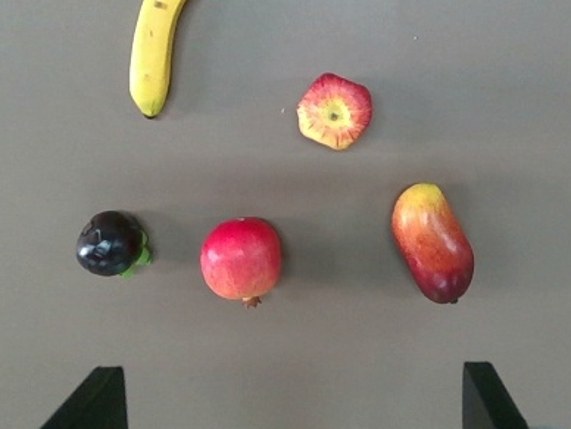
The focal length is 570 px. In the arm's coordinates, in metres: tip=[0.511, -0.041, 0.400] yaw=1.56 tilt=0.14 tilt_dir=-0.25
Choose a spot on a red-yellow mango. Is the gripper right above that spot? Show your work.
Red-yellow mango: at (433, 241)
Where the gripper would land: (335, 144)
Offset right in the image ≈ 0.088 m
Offset up in the image ≈ -0.093 m
Image right, in the arm's axes = (cos(yaw), sin(yaw)) = (cos(1.56), sin(1.56)) = (0.011, 1.000)
Image up, in the arm's axes = (-sin(yaw), cos(yaw)) = (-1.000, 0.011)
Move = offset right × image right + offset up × image up = 0.088 × (0.011, 1.000) + (-0.093) × (-1.000, 0.011) = (0.094, 0.087) m
Goal = tip + move = (0.511, -0.041) + (0.094, 0.087) = (0.605, 0.046) m
Distance to move = √(0.094² + 0.087²) = 0.128 m
Lined up (within 0.02 m)? 0.128 ≥ 0.02, so no
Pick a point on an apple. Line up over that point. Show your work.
Apple: at (337, 111)
Where the gripper would land: (335, 144)
Offset right in the image ≈ 0.003 m
Offset up in the image ≈ 0.029 m
Image right, in the arm's axes = (cos(yaw), sin(yaw)) = (cos(1.56), sin(1.56)) = (0.011, 1.000)
Image up, in the arm's axes = (-sin(yaw), cos(yaw)) = (-1.000, 0.011)
Move = offset right × image right + offset up × image up = 0.003 × (0.011, 1.000) + 0.029 × (-1.000, 0.011) = (-0.029, 0.003) m
Goal = tip + move = (0.511, -0.041) + (-0.029, 0.003) = (0.482, -0.038) m
Distance to move = √((-0.029)² + 0.003²) = 0.029 m
Lined up before moving (within 0.02 m)? 0.029 ≥ 0.02, so no
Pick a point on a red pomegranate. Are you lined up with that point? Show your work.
Red pomegranate: at (243, 260)
Where the gripper would land: (335, 144)
Offset right in the image ≈ -0.087 m
Offset up in the image ≈ -0.106 m
Image right, in the arm's axes = (cos(yaw), sin(yaw)) = (cos(1.56), sin(1.56)) = (0.011, 1.000)
Image up, in the arm's axes = (-sin(yaw), cos(yaw)) = (-1.000, 0.011)
Move = offset right × image right + offset up × image up = -0.087 × (0.011, 1.000) + (-0.106) × (-1.000, 0.011) = (0.105, -0.088) m
Goal = tip + move = (0.511, -0.041) + (0.105, -0.088) = (0.616, -0.129) m
Distance to move = √(0.105² + (-0.088)²) = 0.137 m
Lined up (within 0.02 m)? 0.137 ≥ 0.02, so no
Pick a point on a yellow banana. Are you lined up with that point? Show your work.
Yellow banana: at (171, 15)
Where the gripper would land: (335, 144)
Offset right in the image ≈ -0.145 m
Offset up in the image ≈ 0.114 m
Image right, in the arm's axes = (cos(yaw), sin(yaw)) = (cos(1.56), sin(1.56)) = (0.011, 1.000)
Image up, in the arm's axes = (-sin(yaw), cos(yaw)) = (-1.000, 0.011)
Move = offset right × image right + offset up × image up = -0.145 × (0.011, 1.000) + 0.114 × (-1.000, 0.011) = (-0.116, -0.144) m
Goal = tip + move = (0.511, -0.041) + (-0.116, -0.144) = (0.395, -0.185) m
Distance to move = √((-0.116)² + (-0.144)²) = 0.185 m
Lined up (within 0.02 m)? 0.185 ≥ 0.02, so no
